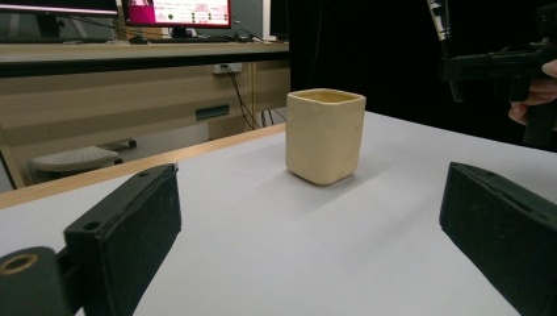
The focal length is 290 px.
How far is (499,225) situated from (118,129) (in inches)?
59.32

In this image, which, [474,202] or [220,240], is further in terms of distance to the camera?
[220,240]

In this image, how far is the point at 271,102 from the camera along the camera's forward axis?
181.5 centimetres

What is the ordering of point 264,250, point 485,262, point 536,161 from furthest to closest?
point 536,161
point 264,250
point 485,262

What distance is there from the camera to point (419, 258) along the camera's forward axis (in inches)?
9.94

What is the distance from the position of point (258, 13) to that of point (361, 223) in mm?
3053

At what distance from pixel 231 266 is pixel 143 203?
18.8 centimetres

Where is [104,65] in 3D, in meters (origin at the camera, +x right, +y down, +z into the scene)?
(-0.583, -0.309, 0.945)

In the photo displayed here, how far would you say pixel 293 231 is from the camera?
0.287 metres

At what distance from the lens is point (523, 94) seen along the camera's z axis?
0.302 meters

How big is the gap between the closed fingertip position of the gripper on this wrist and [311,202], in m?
0.229

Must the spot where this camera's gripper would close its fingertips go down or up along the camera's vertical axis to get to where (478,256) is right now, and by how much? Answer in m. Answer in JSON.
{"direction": "down", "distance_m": 0.020}

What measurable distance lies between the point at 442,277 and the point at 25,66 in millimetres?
1115

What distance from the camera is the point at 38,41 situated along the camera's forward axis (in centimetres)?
120.9

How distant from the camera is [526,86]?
0.298m

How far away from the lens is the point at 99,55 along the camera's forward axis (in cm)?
113.2

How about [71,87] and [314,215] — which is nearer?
[314,215]

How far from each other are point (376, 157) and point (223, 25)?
160.0cm

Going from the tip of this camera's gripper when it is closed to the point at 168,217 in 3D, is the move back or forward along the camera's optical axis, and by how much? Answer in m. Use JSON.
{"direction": "back", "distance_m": 0.026}

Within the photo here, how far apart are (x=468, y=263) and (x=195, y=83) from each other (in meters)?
1.451

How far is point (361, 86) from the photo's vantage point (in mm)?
1112

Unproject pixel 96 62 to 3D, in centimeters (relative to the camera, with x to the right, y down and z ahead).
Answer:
(-59.7, -31.1, 92.5)

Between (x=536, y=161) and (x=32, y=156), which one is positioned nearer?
(x=536, y=161)

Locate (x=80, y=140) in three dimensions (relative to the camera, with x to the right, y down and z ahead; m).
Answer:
(-0.876, -0.078, 1.250)

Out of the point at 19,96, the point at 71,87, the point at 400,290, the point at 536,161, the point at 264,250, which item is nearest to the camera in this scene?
the point at 400,290

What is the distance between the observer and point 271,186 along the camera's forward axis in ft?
1.216

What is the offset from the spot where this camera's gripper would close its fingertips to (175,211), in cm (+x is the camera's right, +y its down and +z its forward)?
(-4.3, 1.0, -2.1)
